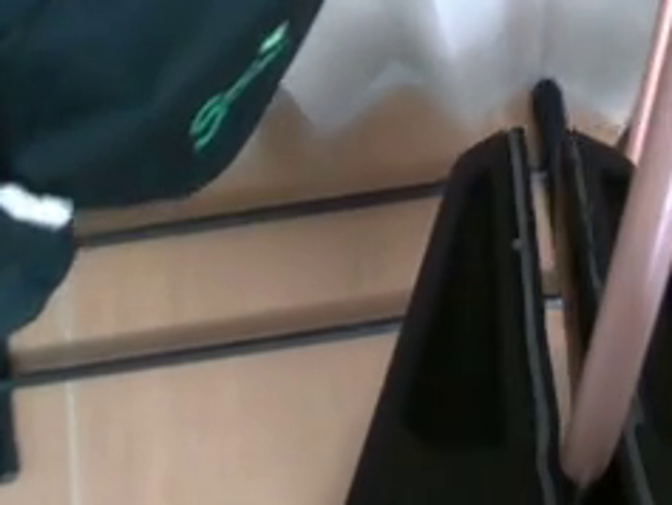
The distance from the camera to the spot at (378,268) is 1.24 meters.
In this image, the depth of the spot at (94,344) is roughly 1.28 meters.
The additional distance from the camera to the spot at (202,253), beyond the spot at (18,262), is 0.70 meters.
In this image, the depth of the spot at (239,356) is roughly 1.25 meters.
